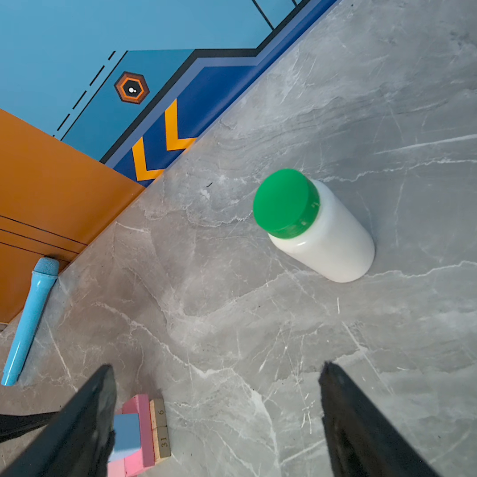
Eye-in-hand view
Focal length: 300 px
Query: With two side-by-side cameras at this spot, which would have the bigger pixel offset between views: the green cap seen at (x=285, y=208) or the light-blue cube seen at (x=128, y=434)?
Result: the green cap
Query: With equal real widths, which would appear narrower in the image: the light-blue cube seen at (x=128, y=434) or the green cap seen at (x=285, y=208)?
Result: the light-blue cube
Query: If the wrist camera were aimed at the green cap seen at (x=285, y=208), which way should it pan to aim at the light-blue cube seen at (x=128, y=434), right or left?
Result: left
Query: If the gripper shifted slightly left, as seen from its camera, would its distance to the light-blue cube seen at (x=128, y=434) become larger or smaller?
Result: smaller
